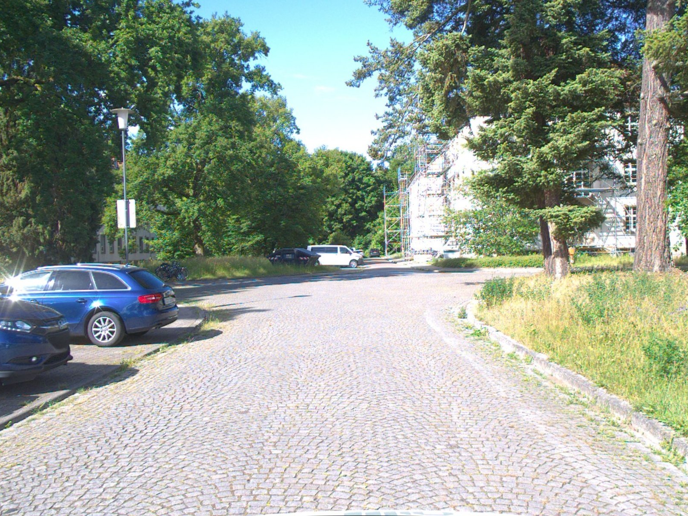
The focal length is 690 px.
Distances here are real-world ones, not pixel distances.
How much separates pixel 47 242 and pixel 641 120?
3912 cm

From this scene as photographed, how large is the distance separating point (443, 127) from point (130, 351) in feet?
40.9

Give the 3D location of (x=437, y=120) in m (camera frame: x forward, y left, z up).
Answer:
(21.53, -2.92, 4.07)

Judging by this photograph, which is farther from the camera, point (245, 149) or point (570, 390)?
point (245, 149)

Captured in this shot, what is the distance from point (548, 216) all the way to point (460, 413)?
13.6 meters

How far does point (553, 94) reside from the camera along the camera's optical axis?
63.0 feet

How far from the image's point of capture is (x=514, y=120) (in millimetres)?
19856

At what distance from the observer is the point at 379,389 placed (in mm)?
7873

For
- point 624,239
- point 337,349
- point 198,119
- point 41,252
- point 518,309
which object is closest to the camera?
point 337,349

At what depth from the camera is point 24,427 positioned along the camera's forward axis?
7.35 m

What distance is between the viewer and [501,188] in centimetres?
2097

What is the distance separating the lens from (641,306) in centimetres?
1158

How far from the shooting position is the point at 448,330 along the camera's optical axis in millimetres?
13791

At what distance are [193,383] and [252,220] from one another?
228 ft

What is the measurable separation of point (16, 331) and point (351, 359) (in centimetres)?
437

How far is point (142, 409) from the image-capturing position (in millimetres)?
7547

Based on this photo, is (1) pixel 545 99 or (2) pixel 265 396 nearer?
(2) pixel 265 396

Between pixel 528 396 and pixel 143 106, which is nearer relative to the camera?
pixel 528 396

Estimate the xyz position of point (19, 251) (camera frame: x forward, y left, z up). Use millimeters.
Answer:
(45254, 20903, 414)

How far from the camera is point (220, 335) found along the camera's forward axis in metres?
14.7

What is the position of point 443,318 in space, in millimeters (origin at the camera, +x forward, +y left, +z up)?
(16066, -2299, -1342)

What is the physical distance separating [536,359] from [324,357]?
10.1ft

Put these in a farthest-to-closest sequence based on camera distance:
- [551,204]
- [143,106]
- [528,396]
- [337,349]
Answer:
[143,106]
[551,204]
[337,349]
[528,396]
